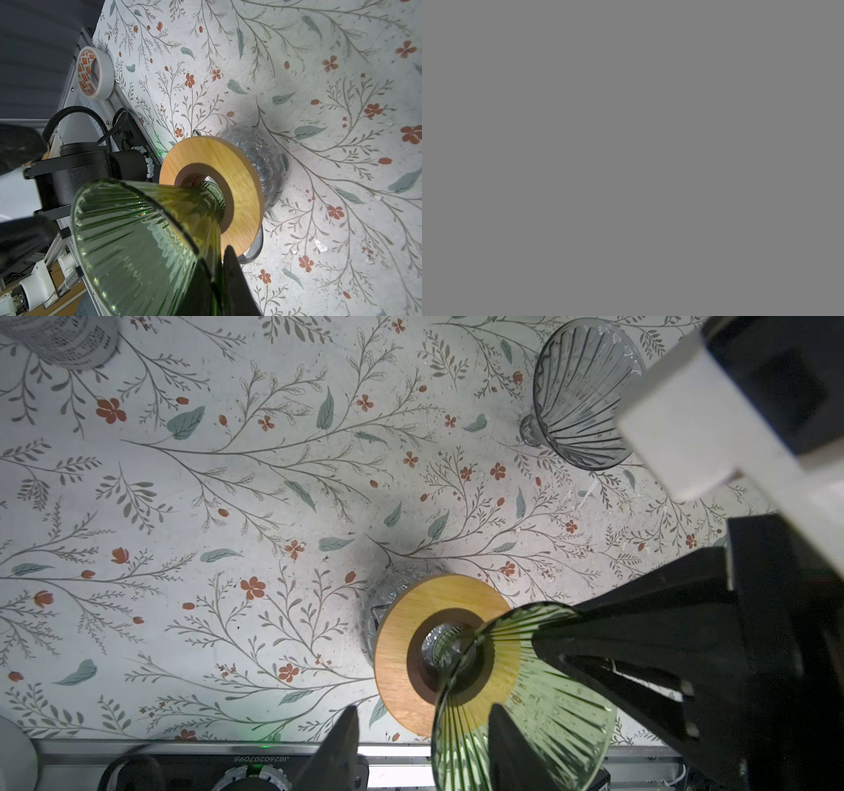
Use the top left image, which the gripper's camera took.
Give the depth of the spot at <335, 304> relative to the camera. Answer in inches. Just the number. 8.1
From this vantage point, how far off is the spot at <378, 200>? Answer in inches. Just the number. 6.7
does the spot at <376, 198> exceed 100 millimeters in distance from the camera Yes
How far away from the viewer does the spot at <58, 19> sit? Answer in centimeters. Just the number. 36.1
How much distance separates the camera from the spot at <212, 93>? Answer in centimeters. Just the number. 24.9
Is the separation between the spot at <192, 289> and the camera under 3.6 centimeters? No
